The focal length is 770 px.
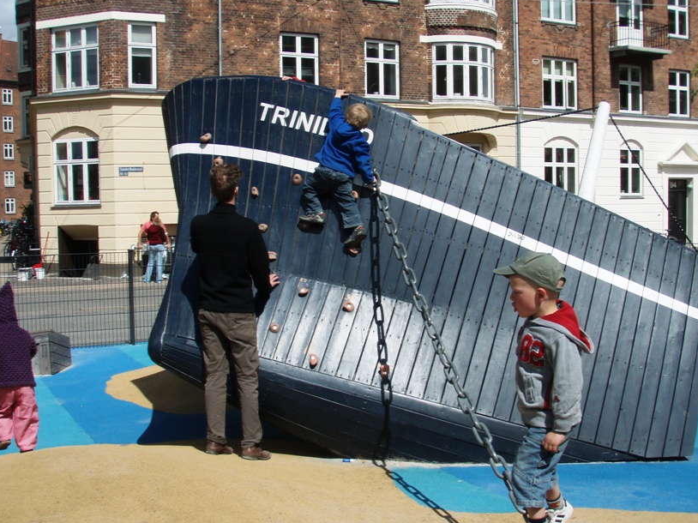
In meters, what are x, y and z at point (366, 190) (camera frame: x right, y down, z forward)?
(0.14, -0.55, 6.00)

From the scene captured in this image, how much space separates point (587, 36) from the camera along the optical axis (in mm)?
30891

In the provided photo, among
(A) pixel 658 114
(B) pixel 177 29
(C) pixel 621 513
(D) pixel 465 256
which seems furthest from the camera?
(A) pixel 658 114

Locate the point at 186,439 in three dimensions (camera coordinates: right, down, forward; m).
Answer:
(-1.44, 1.58, 6.83)

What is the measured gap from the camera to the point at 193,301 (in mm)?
6243

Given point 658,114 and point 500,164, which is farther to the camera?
point 658,114

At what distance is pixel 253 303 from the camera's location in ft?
18.5

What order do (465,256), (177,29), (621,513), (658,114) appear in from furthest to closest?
(658,114)
(177,29)
(465,256)
(621,513)

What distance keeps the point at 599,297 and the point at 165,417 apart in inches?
172

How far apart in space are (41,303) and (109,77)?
13.6 metres

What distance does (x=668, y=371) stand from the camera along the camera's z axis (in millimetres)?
6174

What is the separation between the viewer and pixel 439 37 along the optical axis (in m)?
27.3

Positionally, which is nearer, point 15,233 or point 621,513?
point 621,513

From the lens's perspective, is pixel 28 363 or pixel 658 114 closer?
pixel 28 363

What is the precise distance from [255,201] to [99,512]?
2853 millimetres

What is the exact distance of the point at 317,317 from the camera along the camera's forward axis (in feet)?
19.8

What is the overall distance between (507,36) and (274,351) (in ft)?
84.4

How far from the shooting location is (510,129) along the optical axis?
1132 inches

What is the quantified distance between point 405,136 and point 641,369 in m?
2.66

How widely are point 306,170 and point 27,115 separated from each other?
110ft

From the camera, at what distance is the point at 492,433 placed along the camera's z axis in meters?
5.79

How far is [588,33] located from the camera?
1217 inches

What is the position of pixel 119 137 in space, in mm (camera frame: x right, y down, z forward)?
(-7034, -3799, 23830)
